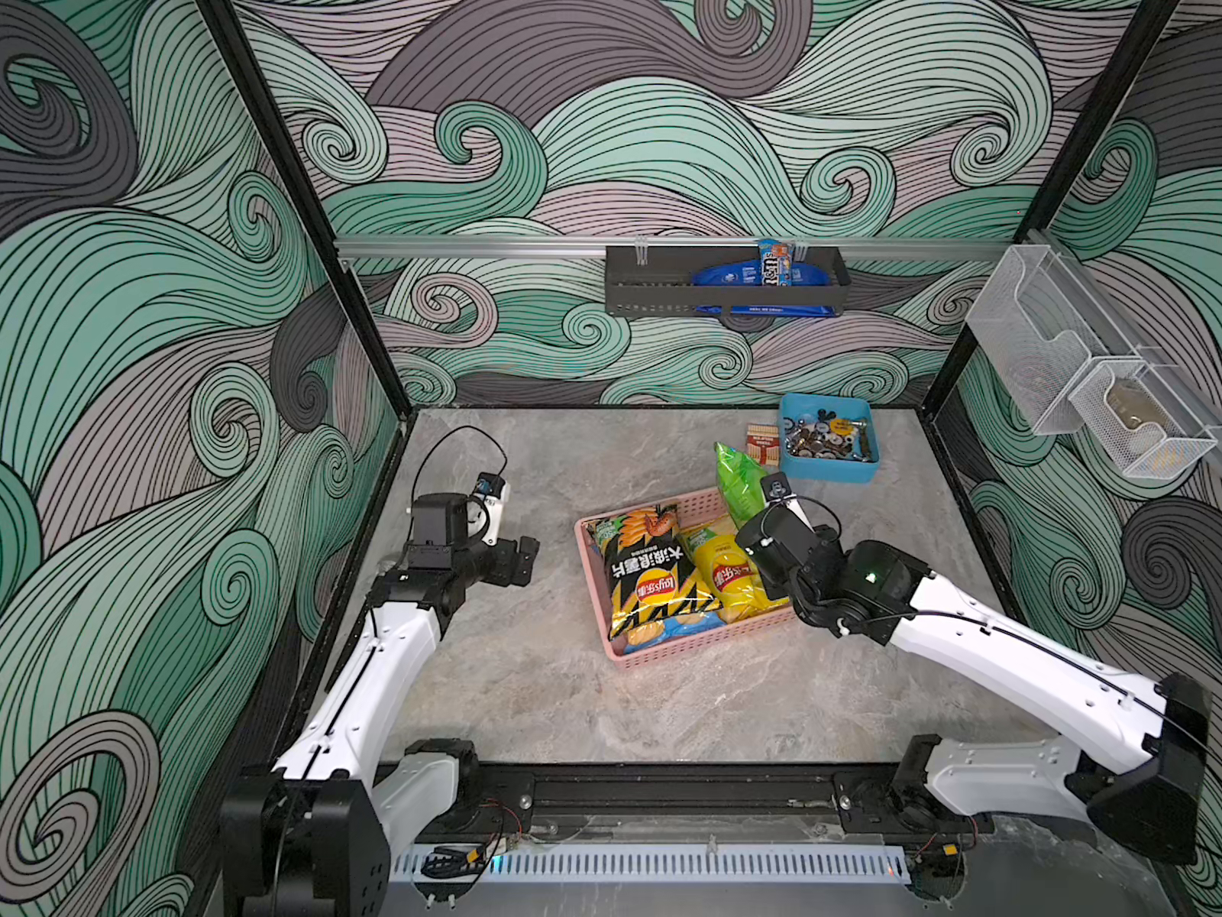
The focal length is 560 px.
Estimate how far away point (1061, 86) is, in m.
0.795
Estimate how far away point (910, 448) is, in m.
1.172
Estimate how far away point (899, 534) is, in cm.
103.5
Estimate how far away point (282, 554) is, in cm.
86.6
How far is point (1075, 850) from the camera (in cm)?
70.9
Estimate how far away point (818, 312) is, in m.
0.912
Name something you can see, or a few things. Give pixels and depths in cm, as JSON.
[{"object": "black potato chips bag", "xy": [654, 576], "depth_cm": 82.7}, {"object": "blue potato chips bag", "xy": [679, 628], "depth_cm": 86.5}, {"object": "small blue snack pack", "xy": [775, 257], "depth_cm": 92.5}, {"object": "blue cookie package", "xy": [736, 273], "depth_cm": 94.7}]
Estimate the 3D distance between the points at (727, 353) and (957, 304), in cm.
45.0
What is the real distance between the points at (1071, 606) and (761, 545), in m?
0.663
